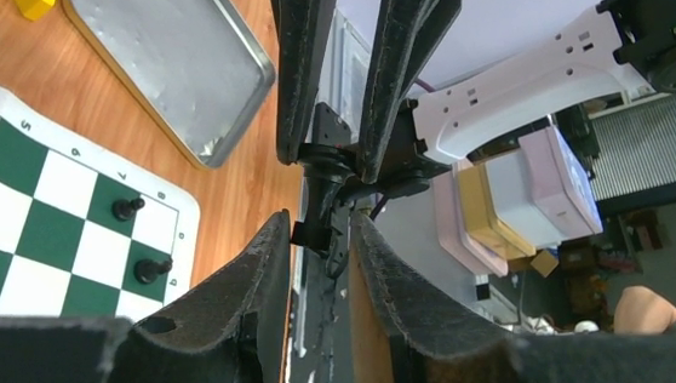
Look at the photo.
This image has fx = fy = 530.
<question>How far apart are the point at (457, 38) and the point at (148, 127) in real space, point to point?</question>
<answer>56.8cm.</answer>
<question>Compute the depth of the point at (543, 85) in camera coordinates.</question>
<answer>44.0cm.</answer>
<question>With the point at (148, 127) as zero, what's the depth of the point at (457, 38)?</question>
<answer>41.1cm.</answer>
<question>Okay, the point at (637, 296) versus the point at (643, 23): which one's closer to the camera?</question>
<answer>The point at (643, 23).</answer>
